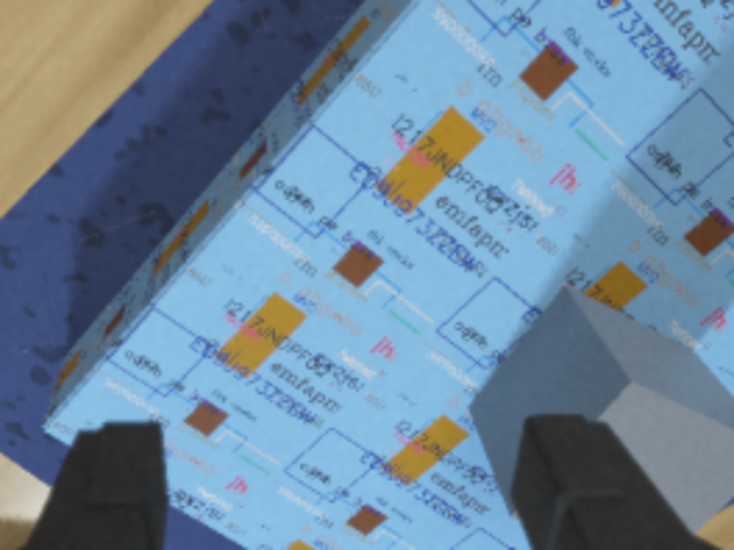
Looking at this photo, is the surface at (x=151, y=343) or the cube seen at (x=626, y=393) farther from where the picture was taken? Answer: the surface at (x=151, y=343)
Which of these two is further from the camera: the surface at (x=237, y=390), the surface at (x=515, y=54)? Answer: the surface at (x=237, y=390)
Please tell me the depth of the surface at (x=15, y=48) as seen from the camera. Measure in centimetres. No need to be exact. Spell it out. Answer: nineteen centimetres
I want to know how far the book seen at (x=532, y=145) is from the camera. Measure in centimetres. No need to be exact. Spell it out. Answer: nineteen centimetres
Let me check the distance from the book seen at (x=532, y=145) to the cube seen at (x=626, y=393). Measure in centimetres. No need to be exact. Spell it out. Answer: six centimetres
